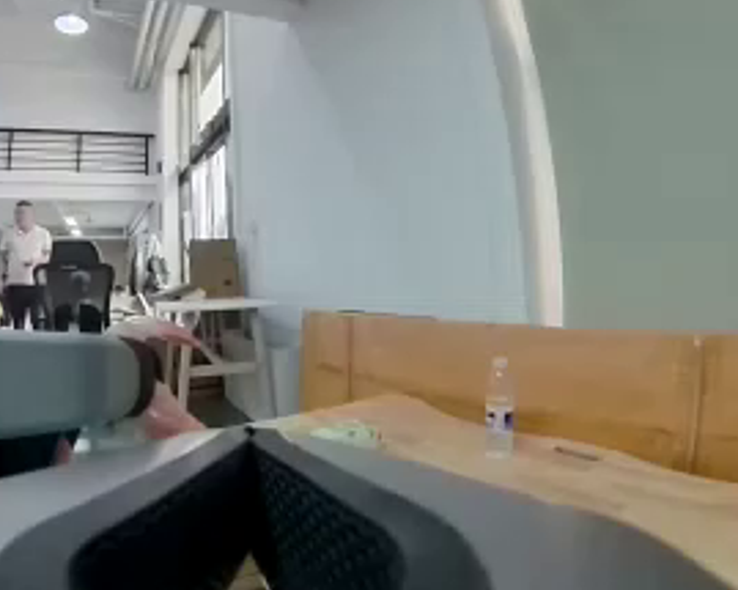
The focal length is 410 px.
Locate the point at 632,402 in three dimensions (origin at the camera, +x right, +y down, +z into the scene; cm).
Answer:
(60.6, 25.1, 92.3)

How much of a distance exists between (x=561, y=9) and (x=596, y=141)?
44.0cm

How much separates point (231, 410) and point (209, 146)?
3.183 metres

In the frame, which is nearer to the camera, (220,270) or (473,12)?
(473,12)

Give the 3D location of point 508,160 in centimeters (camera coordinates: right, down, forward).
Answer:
(41.6, -37.6, 117.8)

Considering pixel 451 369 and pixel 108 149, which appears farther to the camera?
pixel 108 149

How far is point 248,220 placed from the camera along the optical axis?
2873mm

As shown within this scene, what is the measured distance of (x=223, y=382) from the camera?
116.84 inches

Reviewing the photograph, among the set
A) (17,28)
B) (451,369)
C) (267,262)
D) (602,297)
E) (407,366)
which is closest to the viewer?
(602,297)

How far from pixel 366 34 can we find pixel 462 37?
1.921ft

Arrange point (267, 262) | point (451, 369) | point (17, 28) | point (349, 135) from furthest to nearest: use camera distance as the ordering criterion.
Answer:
1. point (17, 28)
2. point (267, 262)
3. point (349, 135)
4. point (451, 369)

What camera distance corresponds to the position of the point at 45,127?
476.3cm

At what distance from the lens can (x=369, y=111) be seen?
5.488ft

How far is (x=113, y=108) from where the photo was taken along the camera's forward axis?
17.391 ft

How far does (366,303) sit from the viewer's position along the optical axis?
5.901 ft

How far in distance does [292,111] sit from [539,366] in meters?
1.908

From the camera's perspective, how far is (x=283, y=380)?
84.53 inches

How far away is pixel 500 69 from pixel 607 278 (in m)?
0.677

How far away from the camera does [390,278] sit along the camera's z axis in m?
1.656

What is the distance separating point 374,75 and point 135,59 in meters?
5.898

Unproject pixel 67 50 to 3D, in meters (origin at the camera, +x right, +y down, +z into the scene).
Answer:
(-4.579, -3.801, 4.640)

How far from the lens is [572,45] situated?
3.680 feet

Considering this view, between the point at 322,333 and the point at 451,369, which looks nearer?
the point at 451,369
